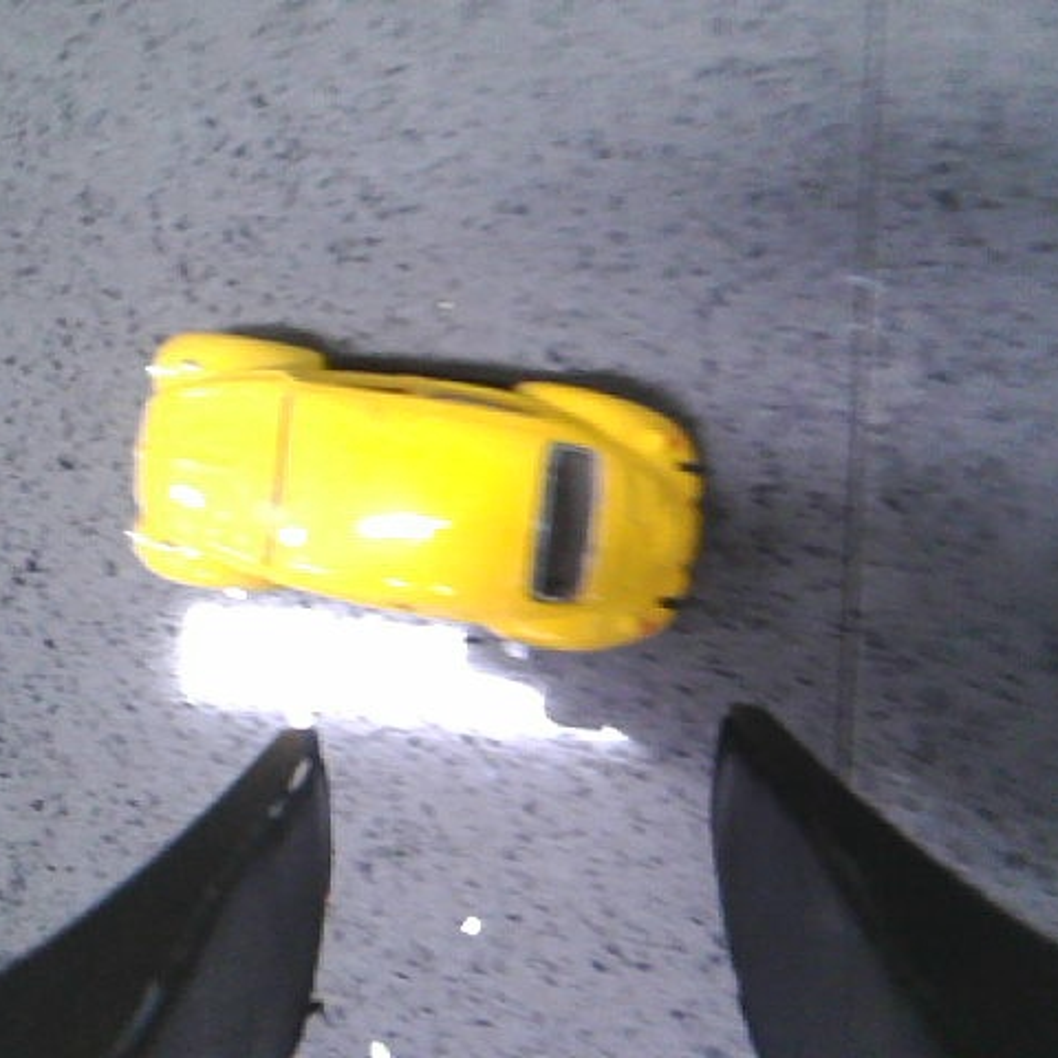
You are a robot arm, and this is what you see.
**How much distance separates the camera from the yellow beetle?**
I'd estimate 0.180 metres.

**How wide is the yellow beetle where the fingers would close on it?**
Something like 0.040 metres.

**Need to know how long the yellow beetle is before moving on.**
I'd guess 0.105 metres.

